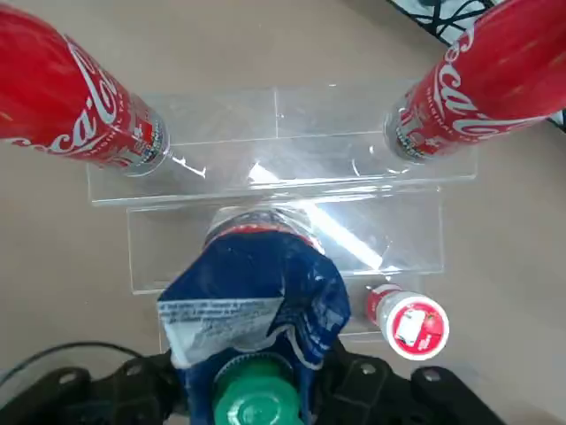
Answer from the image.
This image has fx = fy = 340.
Relative to the camera, is the green cap @ column 256, row 395 farther off than the spot at column 215, row 99?
=> No.
Relative to the camera, is the spot at column 439, row 68 farther off than the spot at column 278, row 402?
=> Yes.
Relative to the camera, is the spot at column 85, row 255 farther off than the spot at column 259, row 274?
=> Yes.
Camera distance of the spot at column 49, row 242 (centimetres)?
=> 39.6 centimeters.
Depth to the spot at column 516, row 183, please. In centimetres, please.
=> 40.6 centimeters.
